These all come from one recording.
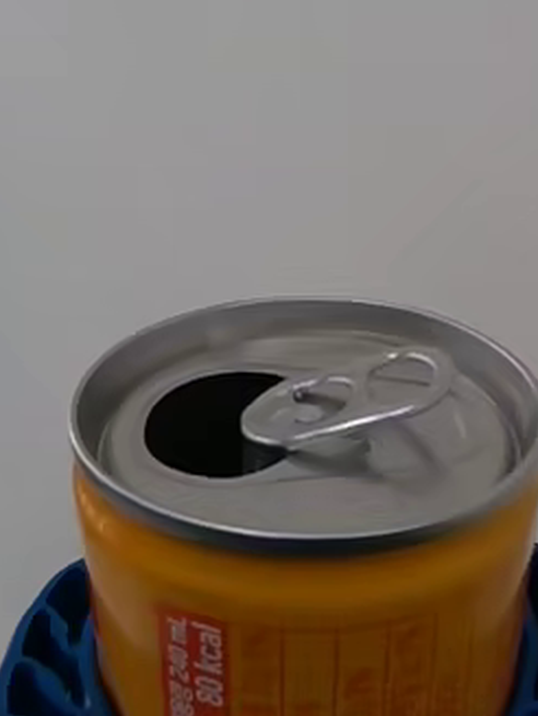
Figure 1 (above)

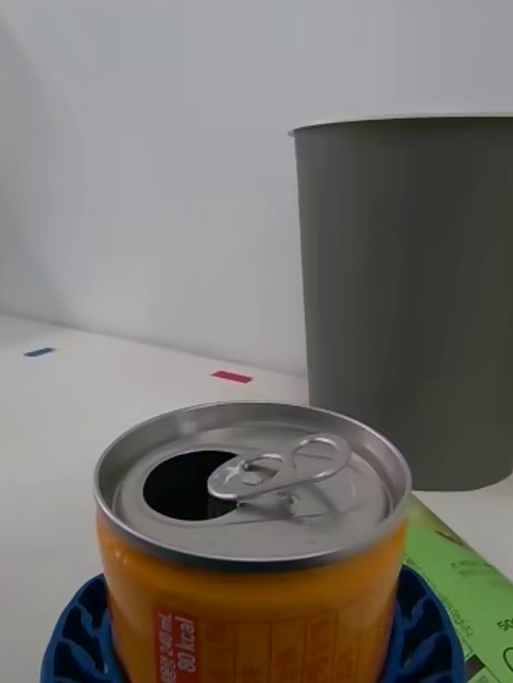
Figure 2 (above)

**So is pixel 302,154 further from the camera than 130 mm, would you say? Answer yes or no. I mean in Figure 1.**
Yes

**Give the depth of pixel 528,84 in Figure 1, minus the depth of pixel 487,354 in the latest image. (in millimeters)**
-161 mm

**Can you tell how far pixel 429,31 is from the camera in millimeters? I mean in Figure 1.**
Approx. 200 mm

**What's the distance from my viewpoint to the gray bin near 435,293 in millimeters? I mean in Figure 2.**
Approx. 334 mm

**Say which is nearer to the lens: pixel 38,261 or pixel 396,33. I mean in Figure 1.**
Pixel 396,33

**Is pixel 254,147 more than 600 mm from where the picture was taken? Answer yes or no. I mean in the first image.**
No

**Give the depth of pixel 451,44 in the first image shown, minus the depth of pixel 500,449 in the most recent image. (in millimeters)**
-183 mm

